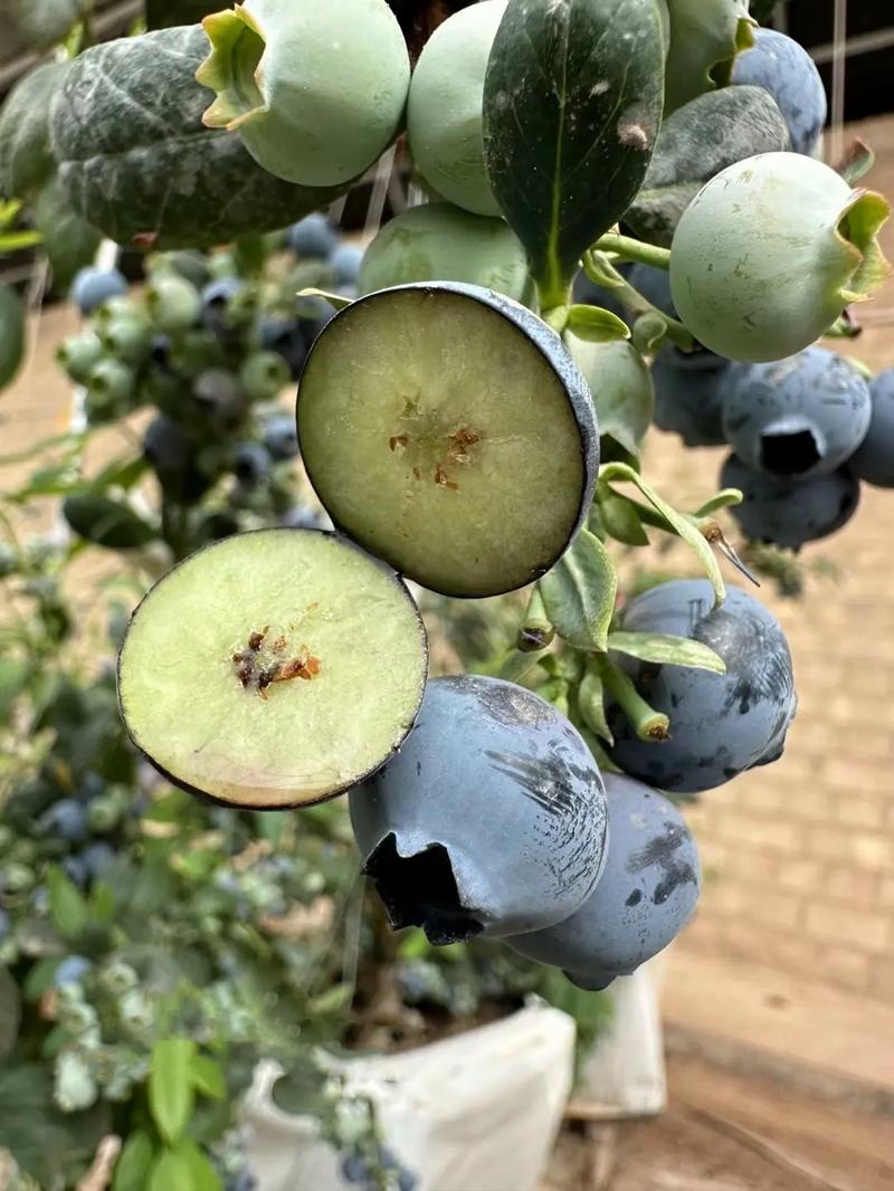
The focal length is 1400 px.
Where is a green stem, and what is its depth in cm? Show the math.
Pixel: (633, 295)
Edge pixels: (585, 254), (694, 348)
Size in pixels = √((694 - 585)² + (348 - 254)²) = 144 px
Real size ≈ 1.1 cm
Depth = focal length · real size / size in pixels = 1400 · 1.1 / 144 = 10.7 cm
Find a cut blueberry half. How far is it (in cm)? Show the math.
Pixel: (448, 435)
Edge pixels: (353, 304), (549, 569)
Size in pixels = √((549 - 353)² + (569 - 304)²) = 330 px
Real size ≈ 2.0 cm
Depth = focal length · real size / size in pixels = 1400 · 2.0 / 330 = 8.5 cm
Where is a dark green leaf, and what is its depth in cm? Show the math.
Pixel: (702, 154)
Edge pixels: (629, 226), (768, 92)
Size in pixels = √((768 - 629)² + (226 - 92)²) = 193 px
Real size ≈ 1.5 cm
Depth = focal length · real size / size in pixels = 1400 · 1.5 / 193 = 10.9 cm
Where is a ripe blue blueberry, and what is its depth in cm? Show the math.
Pixel: (483, 813)
Edge pixels: (435, 942), (529, 692)
Size in pixels = √((529 - 435)² + (942 - 692)²) = 267 px
Real size ≈ 1.7 cm
Depth = focal length · real size / size in pixels = 1400 · 1.7 / 267 = 8.9 cm
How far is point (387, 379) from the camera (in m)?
0.086
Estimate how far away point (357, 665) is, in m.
0.085
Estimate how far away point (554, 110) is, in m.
0.091
